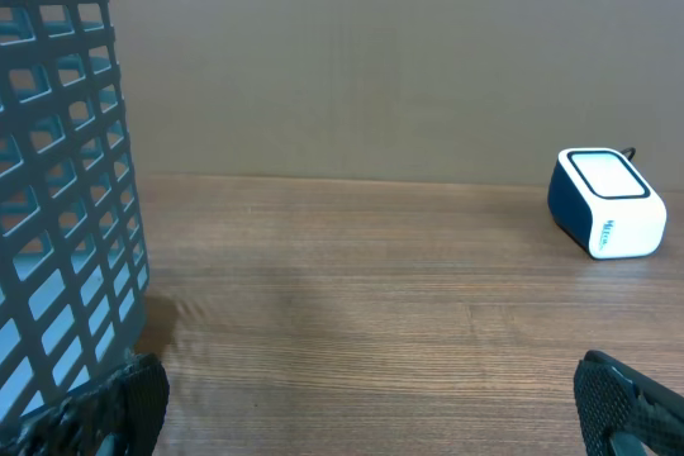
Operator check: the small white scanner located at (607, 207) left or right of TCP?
To center on the small white scanner located at (607, 207), the arm must translate right.

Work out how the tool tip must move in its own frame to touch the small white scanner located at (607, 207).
The TCP reaches the small white scanner located at (607, 207) after a tool-frame translation of 9.8 inches to the right, 3.8 inches down and 13.0 inches forward.

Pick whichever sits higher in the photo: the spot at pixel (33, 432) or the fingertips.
The fingertips are higher in the photo.

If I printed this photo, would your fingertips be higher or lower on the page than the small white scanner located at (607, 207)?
The fingertips are lower in the photo.

